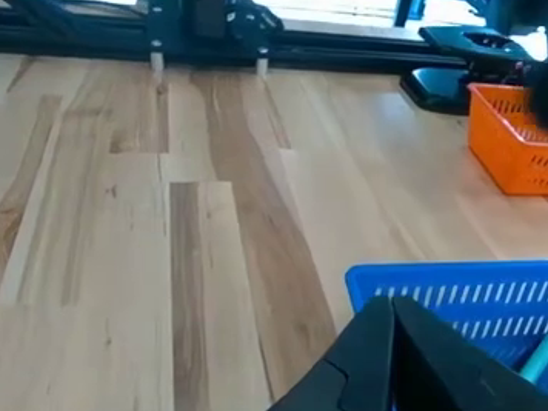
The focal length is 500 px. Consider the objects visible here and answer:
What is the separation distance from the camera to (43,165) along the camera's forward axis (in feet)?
1.25

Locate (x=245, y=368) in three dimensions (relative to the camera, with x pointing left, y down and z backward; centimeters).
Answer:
(1.4, 8.3, -25.4)

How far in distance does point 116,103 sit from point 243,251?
0.715ft

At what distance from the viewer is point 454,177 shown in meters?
0.42

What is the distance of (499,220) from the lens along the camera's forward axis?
0.38m

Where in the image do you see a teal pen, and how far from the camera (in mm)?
[542,356], 244 mm

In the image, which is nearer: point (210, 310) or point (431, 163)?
point (210, 310)

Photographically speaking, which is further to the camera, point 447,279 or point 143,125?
point 143,125

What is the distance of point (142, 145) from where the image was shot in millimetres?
413

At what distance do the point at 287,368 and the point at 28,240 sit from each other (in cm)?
17.4

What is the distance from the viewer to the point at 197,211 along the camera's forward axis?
353 mm

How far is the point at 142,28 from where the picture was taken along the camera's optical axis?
55.7cm

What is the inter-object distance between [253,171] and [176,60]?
0.682ft

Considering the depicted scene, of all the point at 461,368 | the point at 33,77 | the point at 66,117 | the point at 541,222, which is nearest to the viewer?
the point at 461,368

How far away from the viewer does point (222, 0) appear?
53.6 centimetres

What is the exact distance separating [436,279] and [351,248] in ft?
0.31

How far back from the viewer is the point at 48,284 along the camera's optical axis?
0.29 meters

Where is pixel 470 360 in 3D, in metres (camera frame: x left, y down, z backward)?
(-0.029, 0.023, -0.070)
